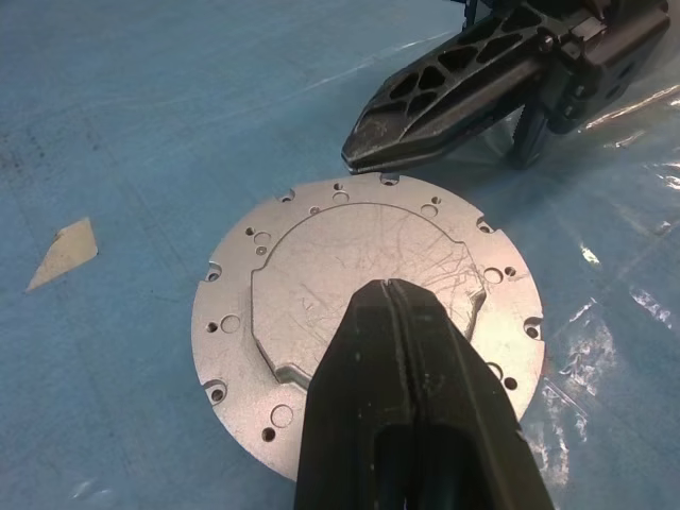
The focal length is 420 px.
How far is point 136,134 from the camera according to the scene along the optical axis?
0.212 m

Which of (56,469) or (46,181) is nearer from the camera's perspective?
(56,469)

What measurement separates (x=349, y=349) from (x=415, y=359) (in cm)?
1.1

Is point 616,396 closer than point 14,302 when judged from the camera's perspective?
Yes

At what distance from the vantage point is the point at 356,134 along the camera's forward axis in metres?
0.150

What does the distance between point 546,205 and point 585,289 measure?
0.042m

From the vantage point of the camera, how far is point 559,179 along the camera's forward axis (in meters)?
0.191

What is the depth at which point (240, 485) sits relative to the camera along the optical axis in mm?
124

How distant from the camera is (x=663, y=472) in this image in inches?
4.94

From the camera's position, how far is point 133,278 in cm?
16.4

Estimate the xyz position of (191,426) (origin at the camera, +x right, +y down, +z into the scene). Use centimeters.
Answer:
(-4.8, 5.4, 13.3)

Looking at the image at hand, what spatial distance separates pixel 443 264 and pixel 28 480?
0.465ft

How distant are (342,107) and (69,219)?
140 millimetres

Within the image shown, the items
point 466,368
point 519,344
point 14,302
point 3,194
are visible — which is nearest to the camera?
point 466,368

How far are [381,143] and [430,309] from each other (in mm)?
82

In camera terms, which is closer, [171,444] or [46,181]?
[171,444]

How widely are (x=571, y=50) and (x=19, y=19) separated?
345 mm

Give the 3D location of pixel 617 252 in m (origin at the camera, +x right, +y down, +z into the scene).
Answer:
(0.113, -0.002, 0.169)

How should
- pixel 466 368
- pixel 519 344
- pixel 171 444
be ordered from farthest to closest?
pixel 171 444, pixel 519 344, pixel 466 368

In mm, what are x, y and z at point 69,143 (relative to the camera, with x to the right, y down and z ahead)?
(-138, -58, 210)

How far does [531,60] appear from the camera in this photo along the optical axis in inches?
5.47

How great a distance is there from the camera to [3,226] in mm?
181

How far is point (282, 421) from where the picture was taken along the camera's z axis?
0.324 feet
